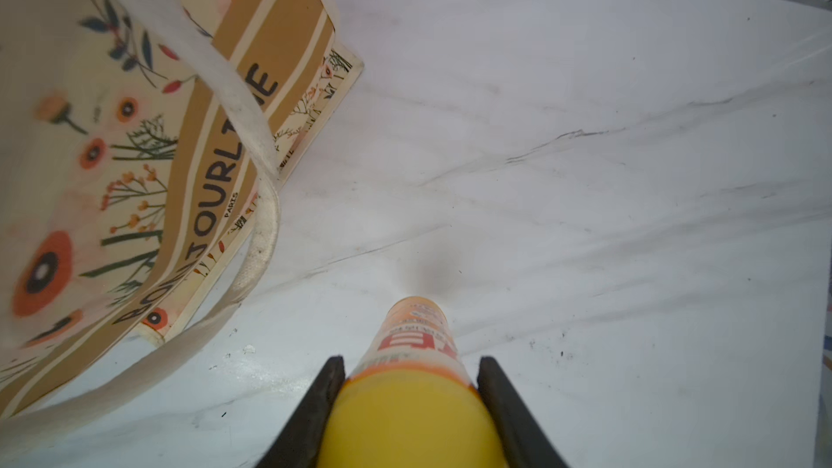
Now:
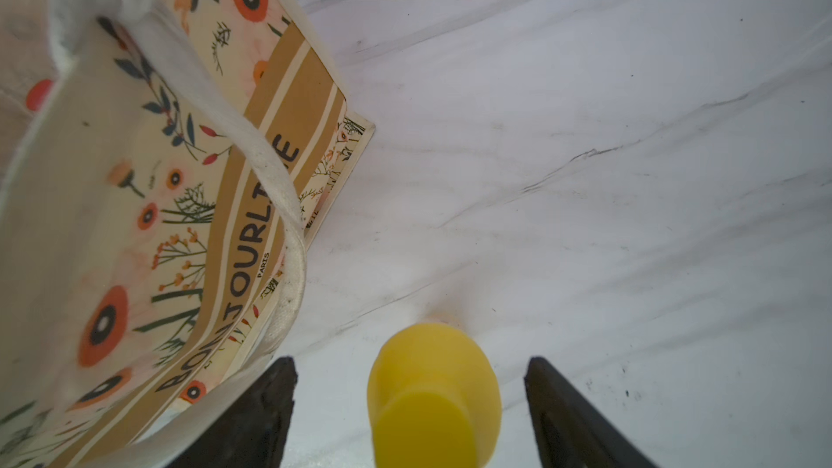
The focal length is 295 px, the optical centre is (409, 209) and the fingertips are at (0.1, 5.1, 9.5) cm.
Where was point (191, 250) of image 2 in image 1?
[149, 189]
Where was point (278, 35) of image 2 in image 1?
out of view
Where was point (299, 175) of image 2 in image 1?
[275, 112]
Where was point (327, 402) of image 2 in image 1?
[292, 337]
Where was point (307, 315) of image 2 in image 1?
[277, 257]
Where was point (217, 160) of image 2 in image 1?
[180, 88]
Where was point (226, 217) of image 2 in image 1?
[190, 154]
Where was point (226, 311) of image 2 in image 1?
[189, 250]
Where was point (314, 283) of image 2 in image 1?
[285, 226]
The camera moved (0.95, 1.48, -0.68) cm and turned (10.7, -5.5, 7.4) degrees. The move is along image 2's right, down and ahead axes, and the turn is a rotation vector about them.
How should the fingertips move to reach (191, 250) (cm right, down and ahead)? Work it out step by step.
Same point in image 1: (149, 189)
Lens distortion: small, but non-square pixels can throw off triangulation
Estimated depth ≈ 16.5 cm
Right of the camera = (x - centre x) * depth / focal length = (191 - 409) * 16.5 / 295 = -12.2 cm
Down from the camera = (y - centre y) * depth / focal length = (250 - 209) * 16.5 / 295 = 2.3 cm
From the fingertips = (right, down, depth) - fingertips = (-12.2, 2.3, 16.5) - (0.1, 5.1, 9.5) = (-12.3, -2.8, 7.0) cm
Is that point where the fingertips would close? no
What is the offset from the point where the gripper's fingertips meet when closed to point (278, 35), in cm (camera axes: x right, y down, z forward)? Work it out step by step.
Same point in image 1: out of view, so can't triangulate
Estimated depth ≈ 19.9 cm
Right of the camera ≈ -8.8 cm
Down from the camera ≈ -10.9 cm
From the fingertips = (right, down, depth) - fingertips = (-8.8, -10.9, 19.9) - (0.1, 5.1, 9.5) = (-8.9, -16.0, 10.4) cm
Is that point where the fingertips would close? no
